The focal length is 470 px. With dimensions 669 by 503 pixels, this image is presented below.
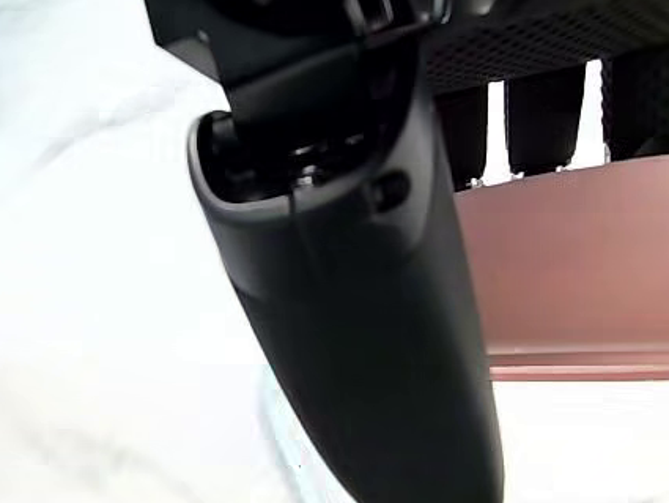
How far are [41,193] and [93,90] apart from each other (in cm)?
15.2

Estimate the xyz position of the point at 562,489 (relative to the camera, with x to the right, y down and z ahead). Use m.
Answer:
(0.171, 0.178, 0.350)

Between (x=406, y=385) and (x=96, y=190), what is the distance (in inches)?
23.36

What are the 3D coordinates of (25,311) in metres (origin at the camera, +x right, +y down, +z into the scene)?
(-0.360, 0.069, 0.533)

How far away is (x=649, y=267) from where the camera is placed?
0.294 ft

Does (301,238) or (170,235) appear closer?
(301,238)

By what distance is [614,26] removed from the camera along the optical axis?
0.219 feet

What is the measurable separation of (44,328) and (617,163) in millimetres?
581

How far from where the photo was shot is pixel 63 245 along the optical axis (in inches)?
21.72

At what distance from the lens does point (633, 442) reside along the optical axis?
350mm

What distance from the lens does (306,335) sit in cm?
5.7

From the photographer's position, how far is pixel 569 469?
0.35 meters

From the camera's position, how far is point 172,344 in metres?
0.47

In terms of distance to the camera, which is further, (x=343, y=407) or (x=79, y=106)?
(x=79, y=106)

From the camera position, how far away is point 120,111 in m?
0.61

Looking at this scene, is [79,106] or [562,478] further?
[79,106]

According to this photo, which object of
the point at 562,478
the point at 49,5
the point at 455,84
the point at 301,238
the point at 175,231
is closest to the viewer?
the point at 301,238

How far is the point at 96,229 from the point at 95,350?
0.14m

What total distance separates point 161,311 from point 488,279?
45.6 cm

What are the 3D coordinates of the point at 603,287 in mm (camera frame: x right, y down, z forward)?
(49, 7, 89)

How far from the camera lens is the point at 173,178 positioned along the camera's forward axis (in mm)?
538

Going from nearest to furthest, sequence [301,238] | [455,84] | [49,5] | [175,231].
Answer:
[301,238] < [455,84] < [175,231] < [49,5]

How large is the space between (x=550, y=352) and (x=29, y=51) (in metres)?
0.83
